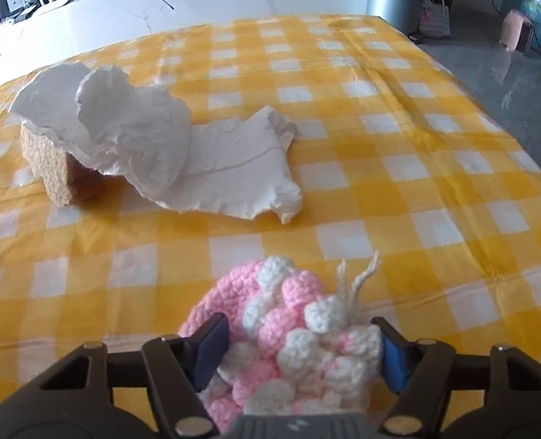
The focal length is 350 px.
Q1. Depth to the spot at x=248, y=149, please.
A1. ~241 mm

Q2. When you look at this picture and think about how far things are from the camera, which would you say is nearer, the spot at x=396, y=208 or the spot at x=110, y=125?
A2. the spot at x=110, y=125

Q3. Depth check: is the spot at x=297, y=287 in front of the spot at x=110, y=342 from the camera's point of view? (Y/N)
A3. Y

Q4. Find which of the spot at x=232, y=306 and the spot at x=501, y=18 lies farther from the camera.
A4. the spot at x=501, y=18

